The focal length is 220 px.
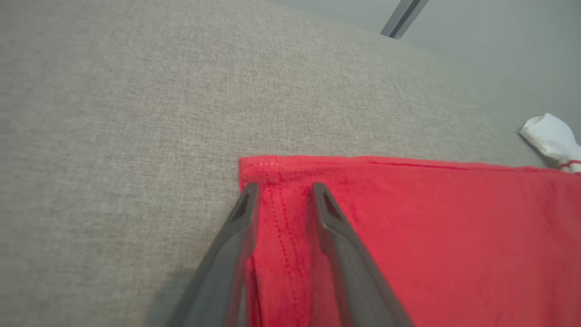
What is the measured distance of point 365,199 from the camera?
0.116 metres

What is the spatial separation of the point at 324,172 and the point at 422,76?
0.172m

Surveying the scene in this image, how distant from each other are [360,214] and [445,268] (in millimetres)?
52

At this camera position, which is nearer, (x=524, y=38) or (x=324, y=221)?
(x=324, y=221)

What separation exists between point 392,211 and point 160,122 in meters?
0.124

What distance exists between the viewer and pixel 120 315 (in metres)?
0.067

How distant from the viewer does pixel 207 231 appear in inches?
3.36

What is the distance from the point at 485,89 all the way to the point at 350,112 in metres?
0.230

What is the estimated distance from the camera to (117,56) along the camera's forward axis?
0.370ft

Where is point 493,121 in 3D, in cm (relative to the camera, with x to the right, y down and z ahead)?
(20.3, -5.1, 21.3)

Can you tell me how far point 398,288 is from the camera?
0.325 feet

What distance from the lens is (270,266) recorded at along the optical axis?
0.089 m

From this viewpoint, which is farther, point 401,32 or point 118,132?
point 401,32

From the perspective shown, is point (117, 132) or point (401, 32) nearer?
point (117, 132)

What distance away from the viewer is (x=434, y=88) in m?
0.204

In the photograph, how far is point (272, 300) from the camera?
8.4cm

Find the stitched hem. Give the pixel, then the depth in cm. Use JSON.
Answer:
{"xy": [281, 199], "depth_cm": 10.4}

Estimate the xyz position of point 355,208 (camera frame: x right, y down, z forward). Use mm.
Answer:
(33, 18, 113)
